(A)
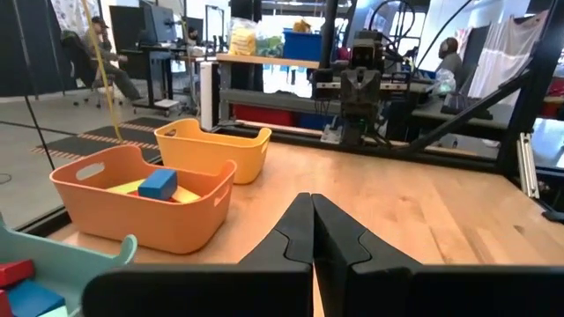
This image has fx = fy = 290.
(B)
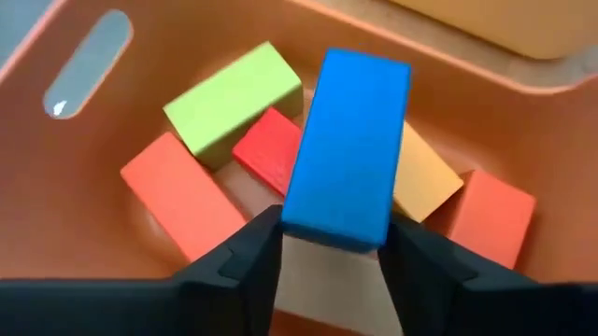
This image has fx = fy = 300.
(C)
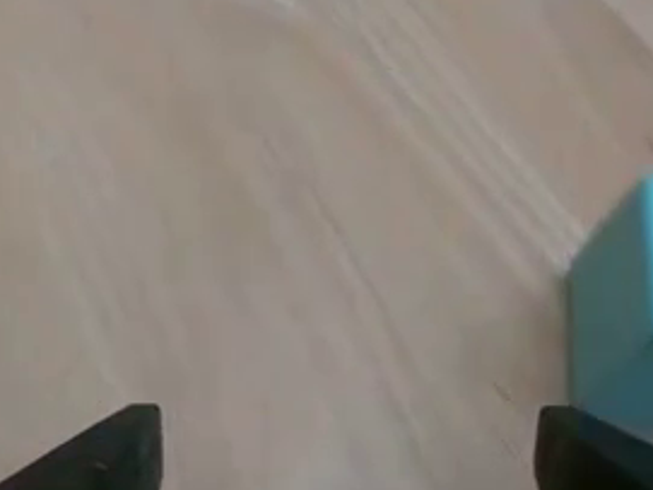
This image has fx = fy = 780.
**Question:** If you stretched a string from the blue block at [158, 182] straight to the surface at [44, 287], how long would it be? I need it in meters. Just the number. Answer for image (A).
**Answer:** 0.154

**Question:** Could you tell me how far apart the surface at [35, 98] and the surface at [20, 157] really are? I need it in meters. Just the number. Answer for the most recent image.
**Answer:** 0.016

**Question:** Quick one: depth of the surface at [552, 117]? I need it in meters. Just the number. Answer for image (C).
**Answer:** 0.174

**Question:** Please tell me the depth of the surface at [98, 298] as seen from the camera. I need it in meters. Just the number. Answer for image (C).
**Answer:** 0.133

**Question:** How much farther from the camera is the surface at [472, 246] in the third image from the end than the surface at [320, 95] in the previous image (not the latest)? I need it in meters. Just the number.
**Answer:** 0.298

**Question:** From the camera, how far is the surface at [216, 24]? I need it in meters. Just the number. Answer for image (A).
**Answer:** 4.407

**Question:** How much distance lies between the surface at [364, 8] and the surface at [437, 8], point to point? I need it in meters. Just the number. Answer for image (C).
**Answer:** 0.017

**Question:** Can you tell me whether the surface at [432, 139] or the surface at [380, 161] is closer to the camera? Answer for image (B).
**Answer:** surface at [380, 161]

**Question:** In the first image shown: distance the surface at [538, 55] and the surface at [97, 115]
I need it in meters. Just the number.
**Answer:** 4.879

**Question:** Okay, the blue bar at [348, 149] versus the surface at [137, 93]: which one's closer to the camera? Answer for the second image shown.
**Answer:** blue bar at [348, 149]

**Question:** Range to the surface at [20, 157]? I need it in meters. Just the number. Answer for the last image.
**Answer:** 0.147

